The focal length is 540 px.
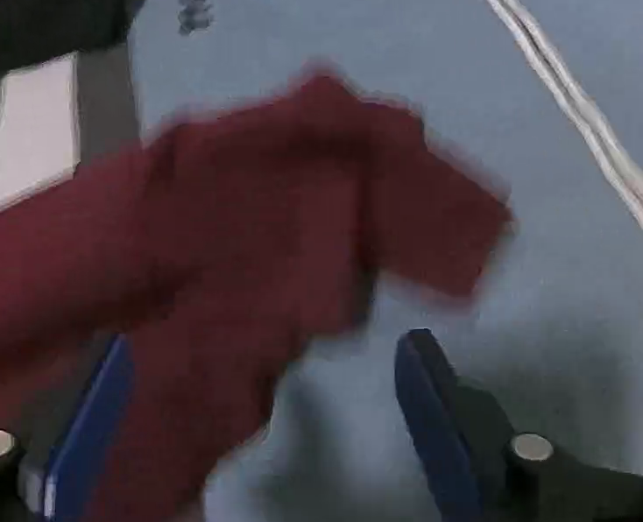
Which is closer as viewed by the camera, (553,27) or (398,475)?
(398,475)

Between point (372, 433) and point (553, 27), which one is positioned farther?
point (553, 27)

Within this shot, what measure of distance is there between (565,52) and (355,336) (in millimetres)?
189

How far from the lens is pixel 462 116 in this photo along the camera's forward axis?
0.815 feet

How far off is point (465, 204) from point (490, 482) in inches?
6.10

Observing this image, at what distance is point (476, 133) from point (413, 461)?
149mm

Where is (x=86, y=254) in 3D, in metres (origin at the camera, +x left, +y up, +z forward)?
(0.094, 0.001, 0.202)

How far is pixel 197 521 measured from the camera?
0.633 ft

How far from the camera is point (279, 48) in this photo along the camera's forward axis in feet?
0.924

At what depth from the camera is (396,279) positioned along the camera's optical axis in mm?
219

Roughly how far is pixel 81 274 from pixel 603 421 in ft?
0.709

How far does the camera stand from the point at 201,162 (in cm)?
21.5

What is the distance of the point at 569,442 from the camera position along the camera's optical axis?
0.187 meters

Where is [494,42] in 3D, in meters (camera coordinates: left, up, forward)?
(-0.096, 0.114, 0.264)

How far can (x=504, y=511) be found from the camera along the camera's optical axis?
7.1cm

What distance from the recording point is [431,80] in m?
0.259

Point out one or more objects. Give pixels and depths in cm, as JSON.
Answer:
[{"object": "maroon garment", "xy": [50, 284], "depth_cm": 19.8}]

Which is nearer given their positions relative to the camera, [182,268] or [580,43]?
[182,268]
